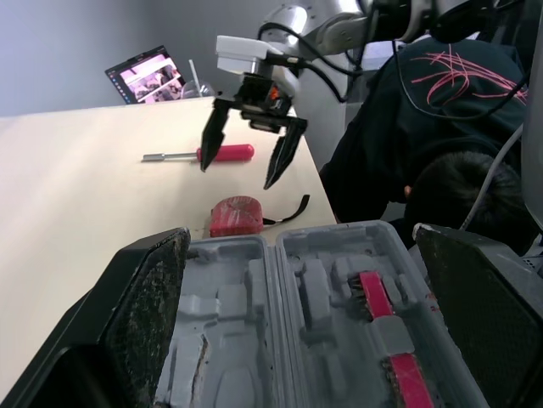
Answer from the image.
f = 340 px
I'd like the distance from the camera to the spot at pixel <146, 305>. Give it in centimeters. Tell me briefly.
Approximately 6.8 centimetres.
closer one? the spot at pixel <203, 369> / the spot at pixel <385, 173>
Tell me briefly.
The spot at pixel <203, 369> sits closer.
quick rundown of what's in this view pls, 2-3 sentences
A grey moulded tool case sits in front of the camera at the edge of a pale table, with a screwdriver and a red tape measure lying on the tabletop. Another robot arm with a black two-finger gripper hangs over the table, and a tablet-like screen is at the back. On the right, a dark-haired person in dark clothing is bent down beside the table.
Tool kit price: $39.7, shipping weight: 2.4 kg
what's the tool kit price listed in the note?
$39.7
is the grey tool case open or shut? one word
Open
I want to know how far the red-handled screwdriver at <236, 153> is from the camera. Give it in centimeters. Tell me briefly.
49.1 centimetres.
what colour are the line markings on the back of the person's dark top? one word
Pink
